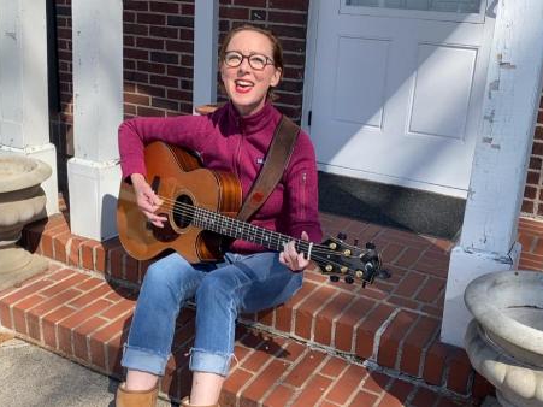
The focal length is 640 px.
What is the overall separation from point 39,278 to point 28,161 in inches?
23.4

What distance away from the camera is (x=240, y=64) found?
232 cm

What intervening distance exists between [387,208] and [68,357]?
2.02 meters

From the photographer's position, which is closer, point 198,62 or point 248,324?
point 248,324

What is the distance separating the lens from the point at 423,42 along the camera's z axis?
3.97m

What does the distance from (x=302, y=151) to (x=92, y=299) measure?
132 centimetres

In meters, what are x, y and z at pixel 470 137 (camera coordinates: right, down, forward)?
(1.23, -0.41, 3.94)

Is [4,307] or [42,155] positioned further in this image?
[42,155]

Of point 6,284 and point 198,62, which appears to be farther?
point 198,62

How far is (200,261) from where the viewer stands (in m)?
2.45

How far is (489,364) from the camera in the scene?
192cm

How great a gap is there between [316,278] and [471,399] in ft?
2.88

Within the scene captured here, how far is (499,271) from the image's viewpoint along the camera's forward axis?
2.16 metres

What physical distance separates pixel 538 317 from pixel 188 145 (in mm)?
1465

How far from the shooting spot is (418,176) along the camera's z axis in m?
4.18

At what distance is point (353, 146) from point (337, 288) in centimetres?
172

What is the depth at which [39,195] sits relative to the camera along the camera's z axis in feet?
10.2

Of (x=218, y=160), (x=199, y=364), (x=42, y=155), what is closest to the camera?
(x=199, y=364)

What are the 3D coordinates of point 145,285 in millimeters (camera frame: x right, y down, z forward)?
(-448, 292, 2274)

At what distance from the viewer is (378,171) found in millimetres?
4305

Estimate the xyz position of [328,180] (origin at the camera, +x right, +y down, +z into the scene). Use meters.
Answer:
(0.38, -0.16, 4.35)

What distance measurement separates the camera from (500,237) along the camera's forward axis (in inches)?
89.2

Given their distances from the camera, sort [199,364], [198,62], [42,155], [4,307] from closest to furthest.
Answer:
[199,364] → [4,307] → [42,155] → [198,62]
